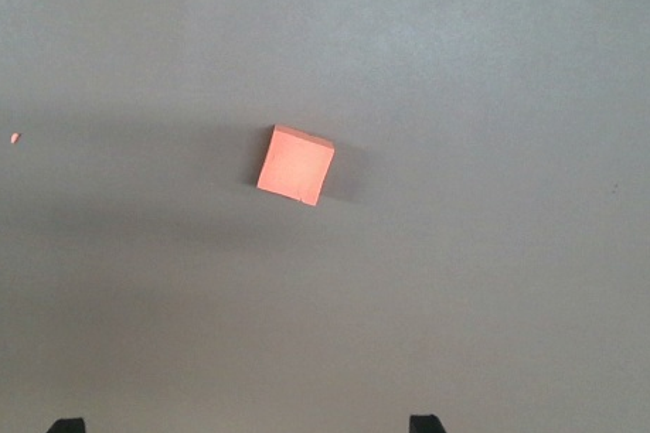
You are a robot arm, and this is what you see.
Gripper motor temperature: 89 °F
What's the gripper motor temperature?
89 °F

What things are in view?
An orange block, a tiny orange fragment and two dark gripper tips are in view over a grey surface.

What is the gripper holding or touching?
Nothing; it's open and empty.

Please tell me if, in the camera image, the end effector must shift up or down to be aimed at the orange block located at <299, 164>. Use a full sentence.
To line up on the orange block located at <299, 164>, the camera view shows the gripper should go up.

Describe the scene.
An orange, square-faced block lies slightly rotated on a plain grey surface, with soft shadows around it. A tiny orange fragment is near the left edge. Two dark gripper tips show at the bottom of the view.

